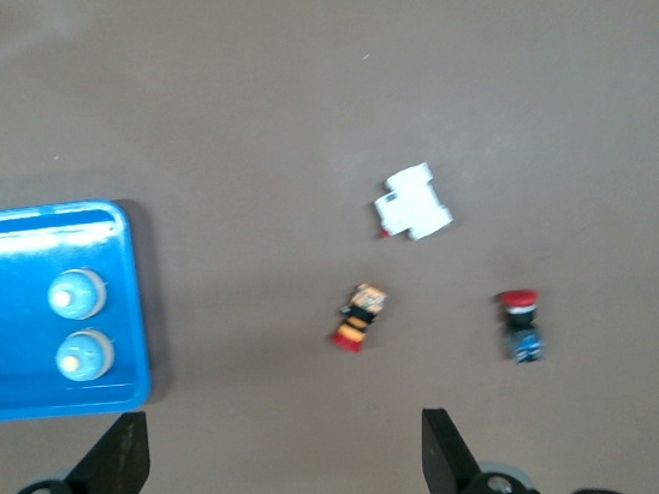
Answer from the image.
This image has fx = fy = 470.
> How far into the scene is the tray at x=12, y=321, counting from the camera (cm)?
59.3
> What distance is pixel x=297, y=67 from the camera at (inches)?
21.8
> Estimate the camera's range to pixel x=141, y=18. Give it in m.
0.559
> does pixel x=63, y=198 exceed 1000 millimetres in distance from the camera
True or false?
False.
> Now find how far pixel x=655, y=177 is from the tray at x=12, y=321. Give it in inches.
31.9
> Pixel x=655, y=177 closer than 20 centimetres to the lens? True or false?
False.
